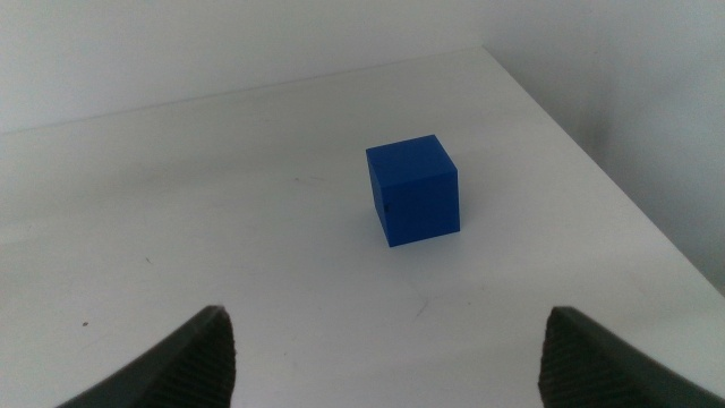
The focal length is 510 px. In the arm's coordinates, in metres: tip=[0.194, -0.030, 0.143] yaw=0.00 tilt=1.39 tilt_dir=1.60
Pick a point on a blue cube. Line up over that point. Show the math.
Blue cube: at (414, 189)
Where the gripper would land: below the image
Gap right in the image ≈ 0.015 m
Gap up in the image ≈ 0.199 m
Image right, in the arm's axes = (cos(yaw), sin(yaw)) = (cos(0.00), sin(0.00)) = (1.000, 0.000)
Image up, in the arm's axes = (-sin(yaw), cos(yaw)) = (0.000, 1.000)
Move = gap right × image right + gap up × image up = 0.015 × (1.000, 0.000) + 0.199 × (0.000, 1.000) = (0.015, 0.199) m
Goal = tip + move = (0.194, -0.030) + (0.015, 0.199) = (0.209, 0.169) m
Length of the move = √(0.015² + 0.199²) = 0.200 m
Lined up already (within 0.02 m)? 0.200 ≥ 0.02, so no
